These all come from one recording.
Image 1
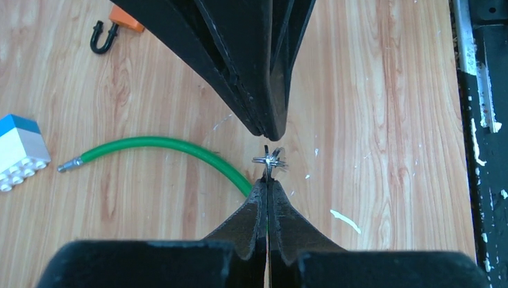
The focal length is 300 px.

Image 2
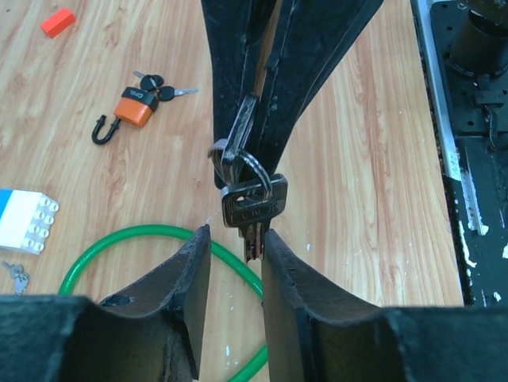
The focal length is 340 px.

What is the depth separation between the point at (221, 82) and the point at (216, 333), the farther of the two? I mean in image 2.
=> The point at (216, 333) sits 0.25 m further back.
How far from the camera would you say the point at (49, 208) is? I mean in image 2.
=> Approximately 0.38 m.
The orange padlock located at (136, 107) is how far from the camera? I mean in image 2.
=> I'd estimate 0.42 m.
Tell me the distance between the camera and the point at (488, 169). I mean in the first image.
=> Roughly 0.26 m.
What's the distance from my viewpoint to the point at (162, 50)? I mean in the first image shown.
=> The depth is 0.36 m.
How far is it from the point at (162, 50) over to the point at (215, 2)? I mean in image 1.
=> The distance is about 0.32 m.
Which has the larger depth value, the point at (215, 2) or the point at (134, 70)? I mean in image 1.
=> The point at (134, 70) is further.
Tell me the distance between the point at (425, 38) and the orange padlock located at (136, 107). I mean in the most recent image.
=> Straight line: 0.37 m.
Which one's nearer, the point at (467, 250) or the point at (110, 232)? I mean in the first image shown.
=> The point at (467, 250), by the look of it.
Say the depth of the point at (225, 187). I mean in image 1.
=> Approximately 0.31 m.
